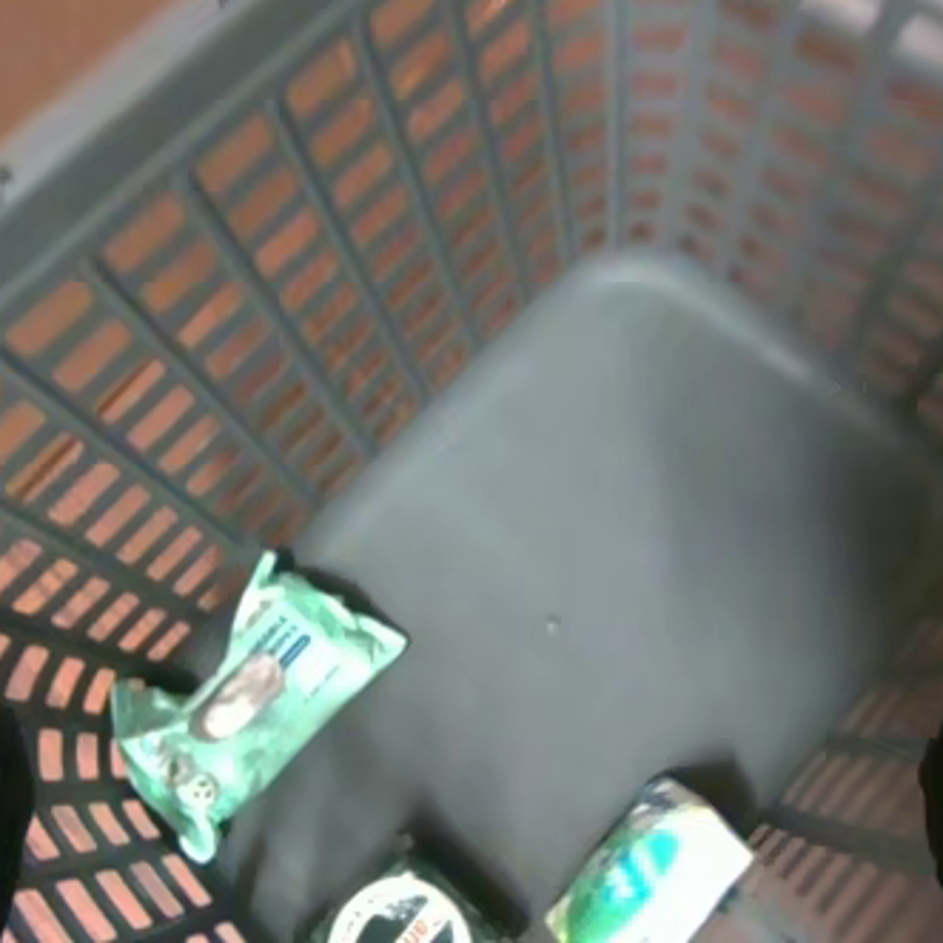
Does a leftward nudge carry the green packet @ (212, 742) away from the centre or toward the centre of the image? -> away from the centre
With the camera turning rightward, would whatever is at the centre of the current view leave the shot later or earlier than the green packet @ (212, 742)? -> later
